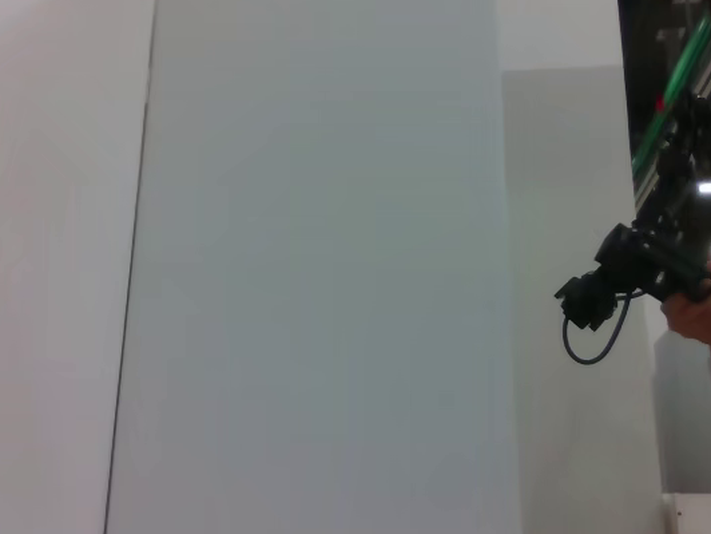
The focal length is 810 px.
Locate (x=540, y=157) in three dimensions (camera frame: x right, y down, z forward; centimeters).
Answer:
(48.1, -28.6, 211.0)

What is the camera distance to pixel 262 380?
32.29 inches

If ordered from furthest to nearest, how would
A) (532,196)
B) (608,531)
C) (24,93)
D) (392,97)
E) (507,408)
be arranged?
(532,196) > (608,531) > (392,97) > (507,408) > (24,93)

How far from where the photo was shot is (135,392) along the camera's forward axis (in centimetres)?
82.7

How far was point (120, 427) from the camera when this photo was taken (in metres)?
0.819

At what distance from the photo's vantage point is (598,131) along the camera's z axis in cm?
211.0

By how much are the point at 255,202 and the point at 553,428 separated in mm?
1279

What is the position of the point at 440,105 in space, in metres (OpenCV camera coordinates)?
(0.093, -0.179, 0.894)

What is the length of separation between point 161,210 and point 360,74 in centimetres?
26.7

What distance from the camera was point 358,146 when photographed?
2.908 feet

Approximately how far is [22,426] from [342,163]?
41.2 centimetres

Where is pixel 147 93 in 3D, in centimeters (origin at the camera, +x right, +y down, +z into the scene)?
(-23.5, -19.7, 92.8)

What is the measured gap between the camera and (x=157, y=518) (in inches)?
31.12

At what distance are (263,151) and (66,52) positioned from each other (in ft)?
0.750

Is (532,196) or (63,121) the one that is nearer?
(63,121)

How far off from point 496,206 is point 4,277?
0.479m

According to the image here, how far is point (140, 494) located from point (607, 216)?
1.541m

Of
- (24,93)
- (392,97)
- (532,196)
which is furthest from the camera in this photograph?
(532,196)

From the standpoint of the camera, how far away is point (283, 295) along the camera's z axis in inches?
33.24

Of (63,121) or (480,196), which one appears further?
(480,196)

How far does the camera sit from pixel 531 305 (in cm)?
201.5

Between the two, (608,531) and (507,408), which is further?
(608,531)

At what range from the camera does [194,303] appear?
850 mm
